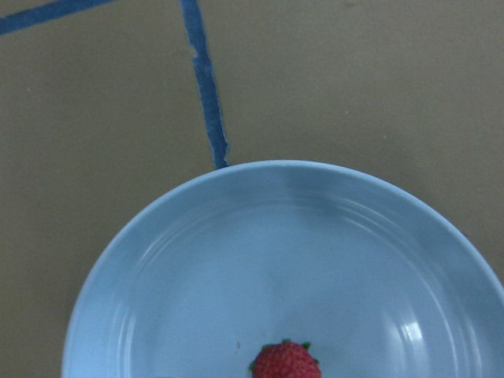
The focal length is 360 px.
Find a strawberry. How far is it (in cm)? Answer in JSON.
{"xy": [285, 361], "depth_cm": 17.2}
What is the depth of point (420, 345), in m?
0.167
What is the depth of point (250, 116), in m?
0.186
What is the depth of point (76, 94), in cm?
19.8
